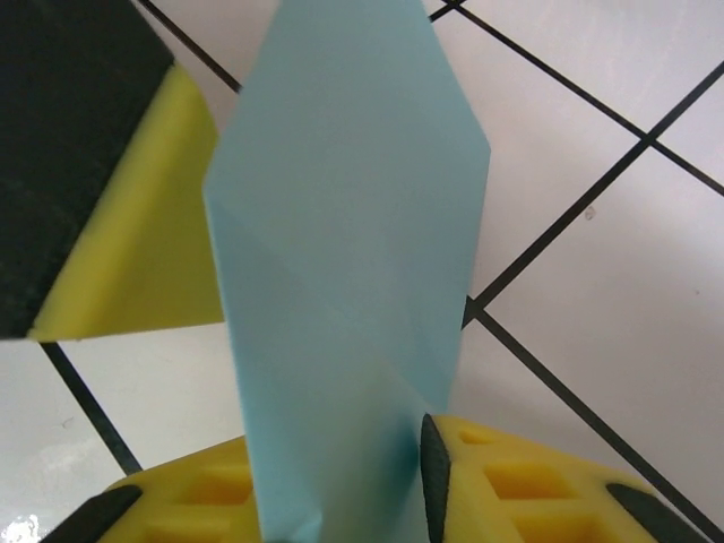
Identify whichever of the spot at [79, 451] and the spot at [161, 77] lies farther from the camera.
the spot at [79, 451]
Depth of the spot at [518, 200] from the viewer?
about 153 mm
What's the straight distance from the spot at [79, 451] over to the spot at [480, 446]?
about 105 mm
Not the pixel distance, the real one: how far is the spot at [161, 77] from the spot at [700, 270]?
about 165 mm
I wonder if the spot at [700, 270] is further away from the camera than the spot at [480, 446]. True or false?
true
